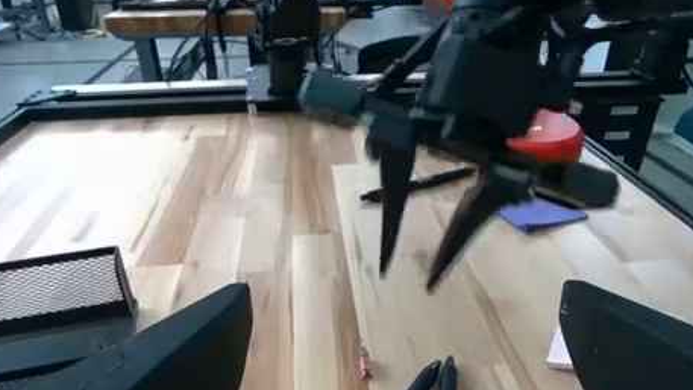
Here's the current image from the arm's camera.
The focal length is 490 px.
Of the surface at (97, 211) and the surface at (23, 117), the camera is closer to the surface at (97, 211).
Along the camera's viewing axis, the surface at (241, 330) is 9.9 cm out.
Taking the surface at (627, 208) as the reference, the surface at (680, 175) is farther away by 169.2 cm.
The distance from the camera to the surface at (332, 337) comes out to 32.5 cm.
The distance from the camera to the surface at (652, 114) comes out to 80.8 cm.
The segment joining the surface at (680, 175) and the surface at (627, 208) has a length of 210.5 cm.
